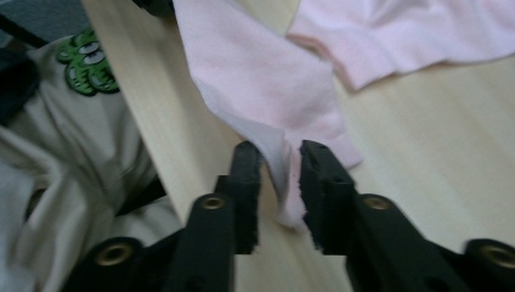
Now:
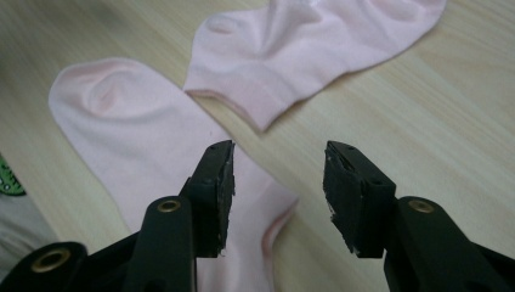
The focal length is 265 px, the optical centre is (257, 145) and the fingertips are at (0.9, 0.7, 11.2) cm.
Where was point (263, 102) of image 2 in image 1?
[363, 64]
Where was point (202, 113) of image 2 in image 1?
[302, 56]
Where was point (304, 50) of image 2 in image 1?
[409, 30]
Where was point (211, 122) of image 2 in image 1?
[312, 67]
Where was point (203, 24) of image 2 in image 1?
out of view
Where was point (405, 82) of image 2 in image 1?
[496, 86]
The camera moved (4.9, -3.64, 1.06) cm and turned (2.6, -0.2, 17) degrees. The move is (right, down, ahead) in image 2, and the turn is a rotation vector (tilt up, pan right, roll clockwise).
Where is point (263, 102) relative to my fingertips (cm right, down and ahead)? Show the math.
In image 1: (363, 64)
Lens distortion: small
With the camera's turn undone = (363, 64) rotated by (-2.6, 0.2, -17) degrees = (336, 50)
Shift in x = 336 − 263 = 73 px
Pixels from centre = 336 − 257 = 79 px
Depth = (focal length × move right − pixels from centre × move ahead) / shift = (265 × 4.9 − 79 × 1.06) / 73 = (1298.5 − 83.74) / 73 = 1214.76 / 73 = 16.6 cm
Right of the camera = (x − centre x) × depth / focal length = (263 − 257) × 16.6 / 265 = 0.4 cm
Down from the camera = (y − centre y) × depth / focal length = (102 − 145) × 16.6 / 265 = -2.7 cm
From the fingertips = (right, down, depth) − fingertips = (0.4, -2.7, 16.6) − (0.9, 0.7, 11.2) = (-0.5, -3.4, 5.4) cm
Would the fingertips close on that exact spot? no
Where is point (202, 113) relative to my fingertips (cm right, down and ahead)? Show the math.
In image 1: (302, 56)
Lens distortion: small
With the camera's turn undone = (302, 56) rotated by (-2.6, 0.2, -17) degrees = (276, 60)
Shift in x = 276 − 202 = 74 px
Pixels from centre = 276 − 257 = 19 px
Depth = (focal length × move right − pixels from centre × move ahead) / shift = (265 × 4.9 − 19 × 1.06) / 74 = (1298.5 − 20.14) / 74 = 1278.36 / 74 = 17.3 cm
Right of the camera = (x − centre x) × depth / focal length = (202 − 257) × 17.3 / 265 = -3.6 cm
Down from the camera = (y − centre y) × depth / focal length = (113 − 145) × 17.3 / 265 = -2.1 cm
From the fingertips = (right, down, depth) − fingertips = (-3.6, -2.1, 17.3) − (0.9, 0.7, 11.2) = (-4.5, -2.8, 6.1) cm
Would the fingertips close on that exact spot? no
